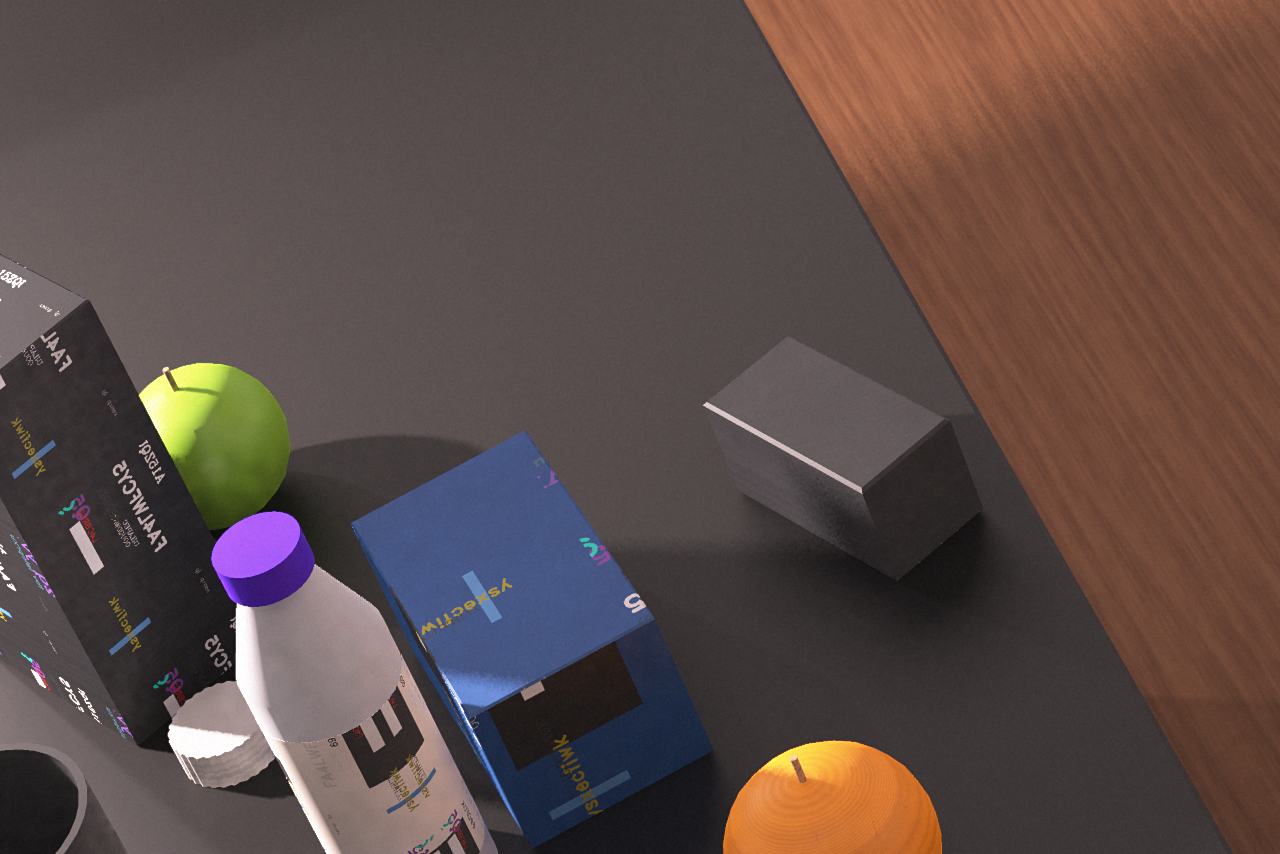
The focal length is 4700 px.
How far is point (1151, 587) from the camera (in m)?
2.609
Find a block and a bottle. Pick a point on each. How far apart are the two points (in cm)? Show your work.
Block: at (844, 457), depth ≈ 160.9 cm
Bottle: at (340, 703), depth ≈ 150.0 cm
Gap across the image ≈ 18.3 cm
Depth gap = 160.9 - 150.0 = 10.9 cm
Distance = √(gap across the image² + depth gap²) = √(18.3² + 10.9²) = 21.3 cm
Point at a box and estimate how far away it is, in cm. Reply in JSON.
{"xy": [532, 638], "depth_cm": 155.9}
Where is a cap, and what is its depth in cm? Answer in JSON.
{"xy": [219, 737], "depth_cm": 165.1}
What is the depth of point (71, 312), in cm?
160.6
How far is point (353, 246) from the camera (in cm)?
187.6
